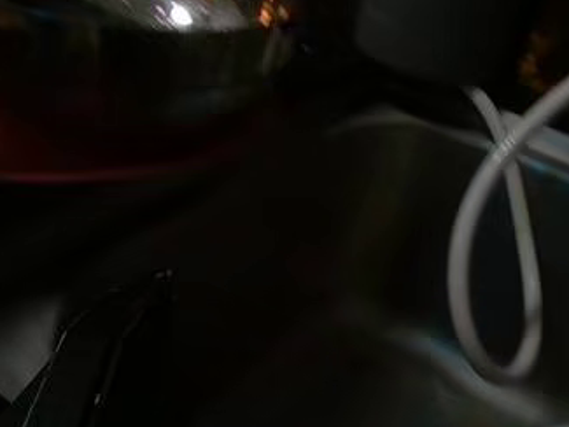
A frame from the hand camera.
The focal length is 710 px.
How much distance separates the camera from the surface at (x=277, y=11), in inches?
Depth: 12.7 in.

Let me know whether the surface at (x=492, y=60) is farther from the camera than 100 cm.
no

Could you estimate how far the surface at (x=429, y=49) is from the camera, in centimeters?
About 45.9 cm from the camera.

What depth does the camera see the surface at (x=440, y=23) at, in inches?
It's about 17.7 in away.

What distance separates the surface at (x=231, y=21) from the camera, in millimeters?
I'd estimate 344 mm.

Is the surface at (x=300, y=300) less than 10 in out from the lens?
no

